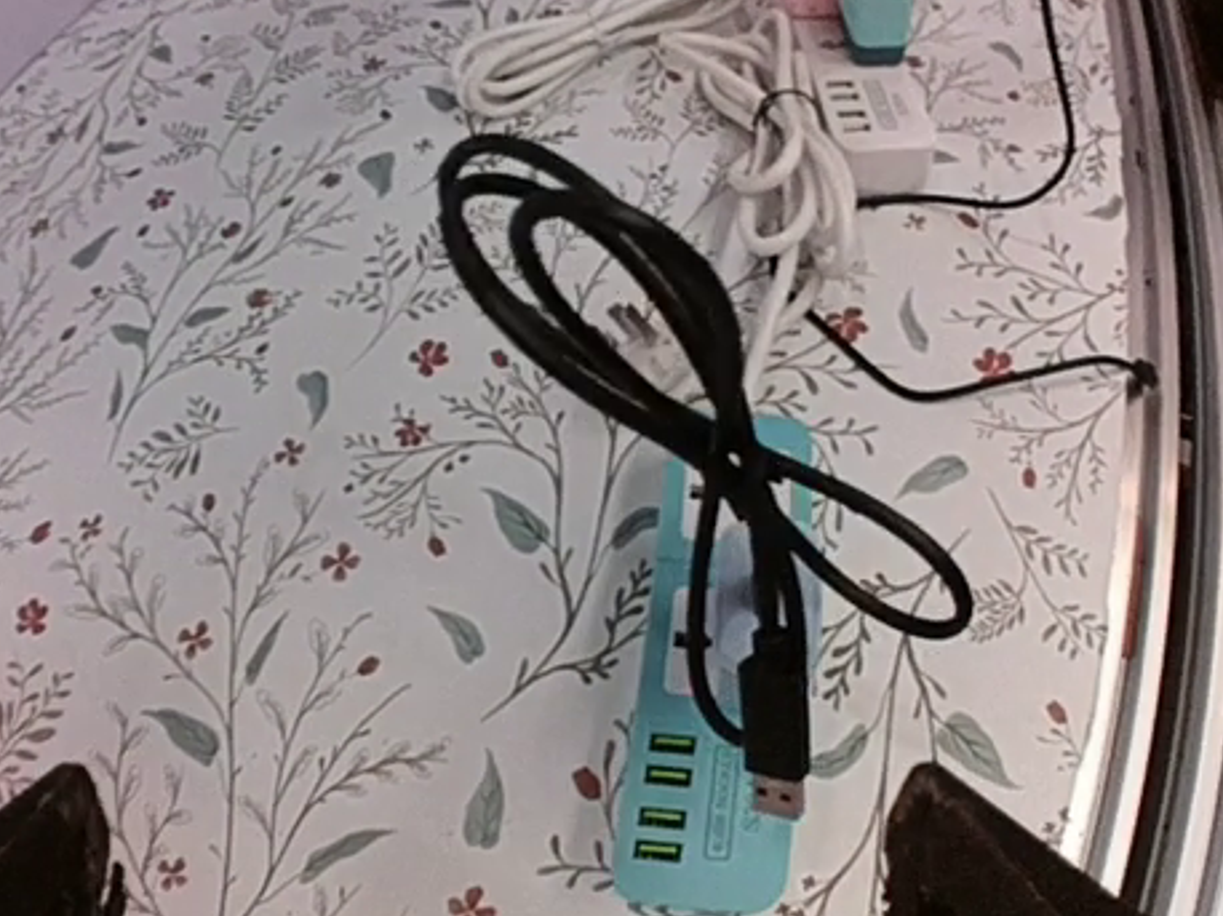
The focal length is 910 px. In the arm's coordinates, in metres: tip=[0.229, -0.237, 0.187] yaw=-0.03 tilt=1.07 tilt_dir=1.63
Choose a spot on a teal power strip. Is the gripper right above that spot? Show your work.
Teal power strip: pixel (695, 850)
Spot straight below the gripper: (589, 899)
Gap right in the picture ≈ 0.031 m
Gap up in the picture ≈ 0.011 m
Picture right, in the arm's axes = (cos(yaw), sin(yaw)) = (cos(-0.03), sin(-0.03)) = (1.000, -0.030)
Picture up, in the arm's axes = (-sin(yaw), cos(yaw)) = (0.030, 1.000)
Move = gap right * picture right + gap up * picture up = 0.031 * (1.000, -0.030) + 0.011 * (0.030, 1.000) = (0.031, 0.010) m
Target = tip + move = (0.229, -0.237) + (0.031, 0.010) = (0.260, -0.227) m
Distance to move = sqrt(0.031^2 + 0.010^2) = 0.033 m
Lined up (within 0.02 m)? 0.033 >= 0.02, so no
